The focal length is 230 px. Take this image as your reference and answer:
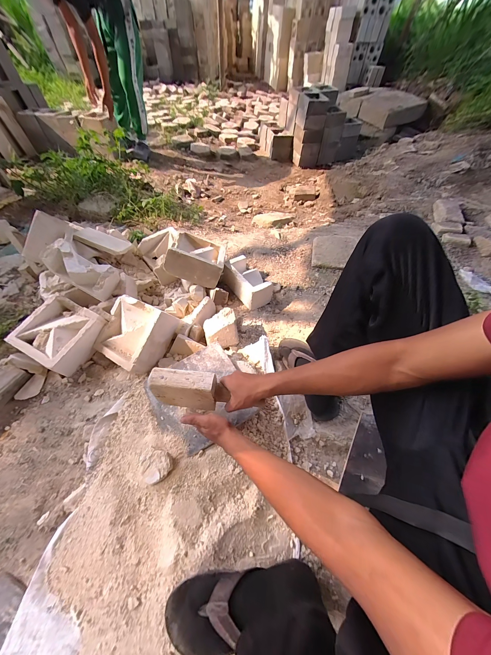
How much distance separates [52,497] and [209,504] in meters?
0.392

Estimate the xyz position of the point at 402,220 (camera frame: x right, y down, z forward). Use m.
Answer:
(0.275, -0.188, 0.408)

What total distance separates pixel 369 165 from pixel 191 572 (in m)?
2.262

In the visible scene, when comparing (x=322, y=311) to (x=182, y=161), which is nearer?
(x=322, y=311)

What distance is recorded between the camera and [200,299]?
0.875m

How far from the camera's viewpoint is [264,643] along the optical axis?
0.931ft

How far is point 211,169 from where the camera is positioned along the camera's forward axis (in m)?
2.177

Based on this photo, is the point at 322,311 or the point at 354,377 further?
the point at 322,311

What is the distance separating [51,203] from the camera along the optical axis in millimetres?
1364

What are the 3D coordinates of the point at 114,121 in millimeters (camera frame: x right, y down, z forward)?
(-1062, -1672, 1893)

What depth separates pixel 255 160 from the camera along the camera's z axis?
89.71 inches

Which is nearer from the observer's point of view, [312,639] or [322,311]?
[312,639]

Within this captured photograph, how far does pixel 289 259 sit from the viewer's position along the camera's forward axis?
1083mm

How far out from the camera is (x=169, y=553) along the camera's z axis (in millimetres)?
448

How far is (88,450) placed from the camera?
587mm

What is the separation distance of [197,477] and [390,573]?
16.41 inches

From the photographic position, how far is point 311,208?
5.813ft

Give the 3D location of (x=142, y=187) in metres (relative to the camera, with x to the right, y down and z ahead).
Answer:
(-0.722, -0.977, 1.634)

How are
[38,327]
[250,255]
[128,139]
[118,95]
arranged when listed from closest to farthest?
[38,327], [250,255], [118,95], [128,139]

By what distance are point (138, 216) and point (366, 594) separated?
4.930ft

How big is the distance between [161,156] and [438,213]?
2.237 metres

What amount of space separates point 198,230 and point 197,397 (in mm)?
991

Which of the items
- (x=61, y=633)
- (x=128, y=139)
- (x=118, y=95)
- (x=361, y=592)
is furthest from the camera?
(x=128, y=139)
